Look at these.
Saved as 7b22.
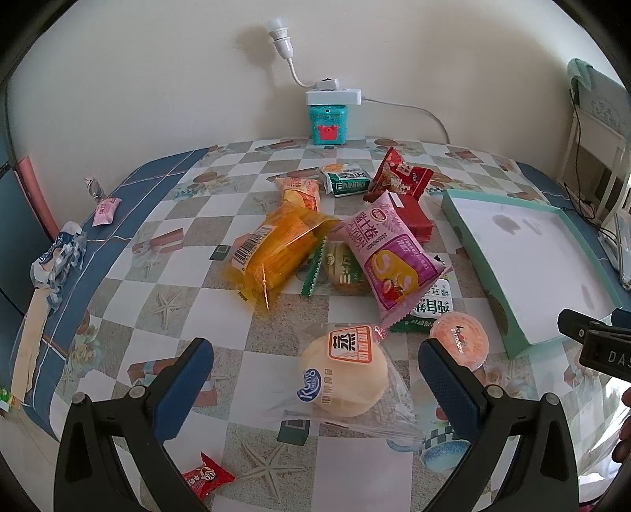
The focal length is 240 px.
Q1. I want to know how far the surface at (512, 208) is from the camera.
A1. Roughly 28.7 cm from the viewpoint.

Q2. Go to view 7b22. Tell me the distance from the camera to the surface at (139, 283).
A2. Maybe 24.3 cm.

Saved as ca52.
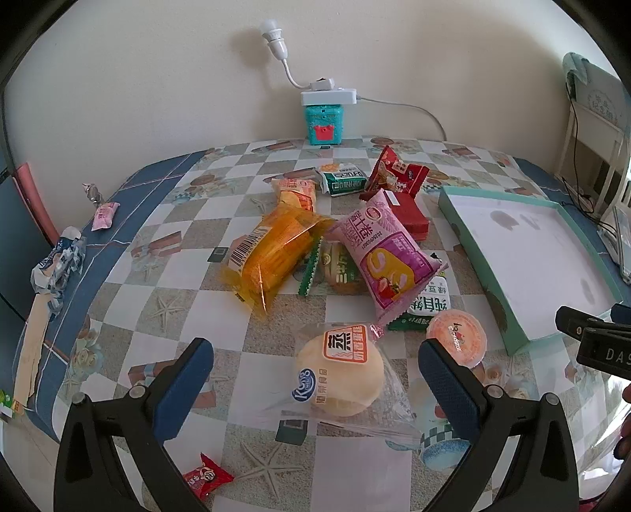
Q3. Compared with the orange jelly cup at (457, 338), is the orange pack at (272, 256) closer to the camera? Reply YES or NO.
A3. NO.

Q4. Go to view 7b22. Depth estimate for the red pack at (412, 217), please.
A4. Estimated at 22.4 cm.

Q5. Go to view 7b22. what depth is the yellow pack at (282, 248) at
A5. Maybe 20.8 cm.

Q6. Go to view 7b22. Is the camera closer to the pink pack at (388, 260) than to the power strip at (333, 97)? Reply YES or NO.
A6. YES.

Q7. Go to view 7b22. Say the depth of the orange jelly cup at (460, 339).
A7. About 14.2 cm from the camera.

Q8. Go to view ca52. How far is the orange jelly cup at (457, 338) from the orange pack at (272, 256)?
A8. I'd say 16.1 cm.

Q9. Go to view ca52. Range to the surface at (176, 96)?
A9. Somewhere near 43.1 cm.

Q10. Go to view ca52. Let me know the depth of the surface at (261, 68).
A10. Close to 39.7 cm.

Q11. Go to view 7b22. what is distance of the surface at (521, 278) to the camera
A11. The depth is 21.2 cm.

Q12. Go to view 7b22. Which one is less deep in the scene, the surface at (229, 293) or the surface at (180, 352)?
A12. The surface at (180, 352) is nearer the lens.

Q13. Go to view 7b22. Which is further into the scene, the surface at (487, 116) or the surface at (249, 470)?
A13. The surface at (487, 116) is the farther one.

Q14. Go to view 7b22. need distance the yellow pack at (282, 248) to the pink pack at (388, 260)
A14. Roughly 8.9 cm.

